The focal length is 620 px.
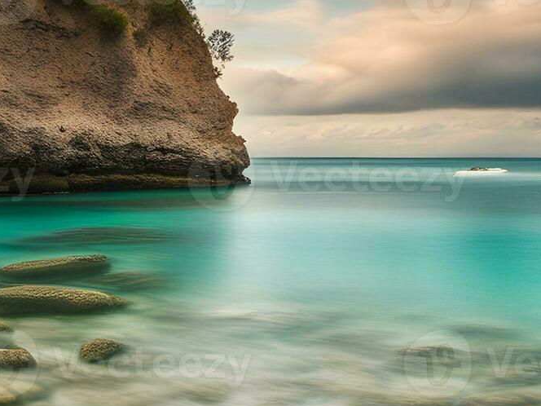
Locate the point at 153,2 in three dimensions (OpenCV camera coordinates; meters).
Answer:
(-5.76, -9.67, 29.22)

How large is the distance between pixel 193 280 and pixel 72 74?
1648 centimetres

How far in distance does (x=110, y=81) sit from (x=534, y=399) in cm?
2284

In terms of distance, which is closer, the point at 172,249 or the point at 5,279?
the point at 5,279

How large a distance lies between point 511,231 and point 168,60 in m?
17.6

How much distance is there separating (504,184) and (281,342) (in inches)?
2085

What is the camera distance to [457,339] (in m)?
7.16

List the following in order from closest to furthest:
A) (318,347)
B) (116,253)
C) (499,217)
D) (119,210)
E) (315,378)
1. (315,378)
2. (318,347)
3. (116,253)
4. (119,210)
5. (499,217)

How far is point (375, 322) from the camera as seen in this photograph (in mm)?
7857

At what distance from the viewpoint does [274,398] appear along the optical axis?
15.9 feet

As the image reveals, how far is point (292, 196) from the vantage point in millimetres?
34341

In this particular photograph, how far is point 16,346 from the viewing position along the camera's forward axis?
5.32 meters

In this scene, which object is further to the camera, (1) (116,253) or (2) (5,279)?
(1) (116,253)

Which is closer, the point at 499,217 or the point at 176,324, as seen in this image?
the point at 176,324

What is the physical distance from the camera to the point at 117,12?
24659mm

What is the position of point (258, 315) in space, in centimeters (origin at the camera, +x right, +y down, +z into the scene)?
(-20, 142, 785)

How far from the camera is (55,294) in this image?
22.5ft

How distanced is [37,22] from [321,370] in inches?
813

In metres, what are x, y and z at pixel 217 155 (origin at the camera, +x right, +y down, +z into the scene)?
(-2.95, -2.49, 32.06)

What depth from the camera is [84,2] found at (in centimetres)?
2384

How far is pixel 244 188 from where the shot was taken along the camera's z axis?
38.1 m

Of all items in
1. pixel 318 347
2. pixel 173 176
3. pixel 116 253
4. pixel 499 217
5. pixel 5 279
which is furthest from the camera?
pixel 173 176

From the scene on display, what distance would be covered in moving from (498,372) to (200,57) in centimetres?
2763
